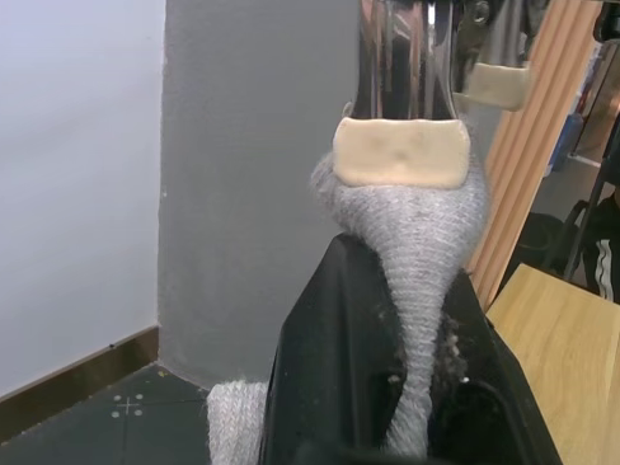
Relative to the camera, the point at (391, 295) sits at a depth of 6.7 centimetres.
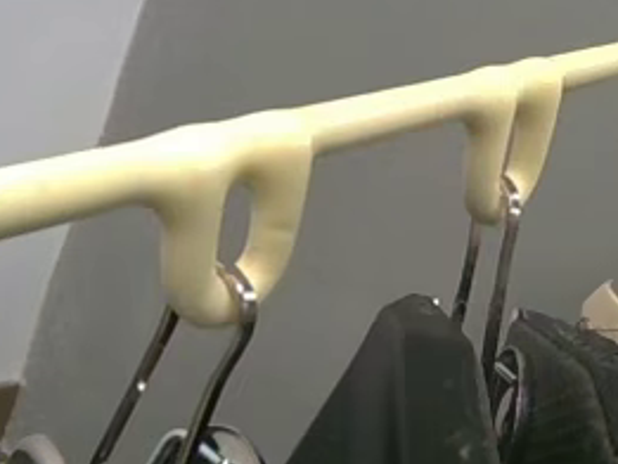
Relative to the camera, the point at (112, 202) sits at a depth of 8.6 centimetres.
